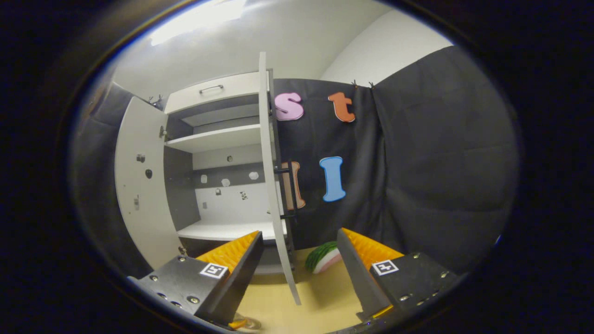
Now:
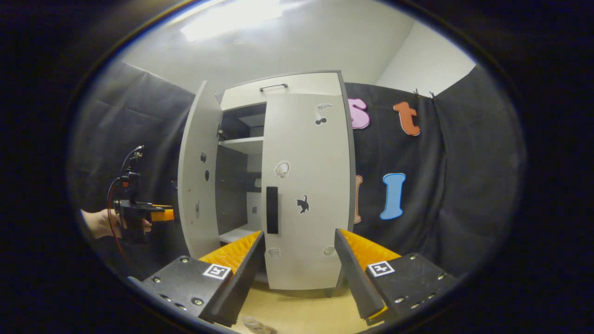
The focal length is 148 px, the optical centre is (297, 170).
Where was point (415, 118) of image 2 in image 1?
[350, 106]
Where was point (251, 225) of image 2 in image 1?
[205, 220]
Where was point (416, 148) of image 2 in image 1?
[351, 133]
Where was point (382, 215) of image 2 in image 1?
[325, 197]
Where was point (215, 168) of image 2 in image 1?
[162, 168]
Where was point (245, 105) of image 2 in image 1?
[187, 106]
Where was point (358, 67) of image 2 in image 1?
[303, 63]
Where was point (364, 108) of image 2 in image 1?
[298, 101]
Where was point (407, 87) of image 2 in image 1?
[346, 79]
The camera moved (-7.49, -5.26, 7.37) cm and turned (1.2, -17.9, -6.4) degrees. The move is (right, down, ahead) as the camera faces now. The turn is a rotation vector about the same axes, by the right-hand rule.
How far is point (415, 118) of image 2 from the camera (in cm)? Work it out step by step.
Match in image 1: (350, 106)
Lens distortion: too large to triangulate
Depth ≈ 72.7 cm
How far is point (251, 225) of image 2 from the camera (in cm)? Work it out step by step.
Match in image 1: (205, 220)
Lens distortion: too large to triangulate
Depth ≈ 75.3 cm
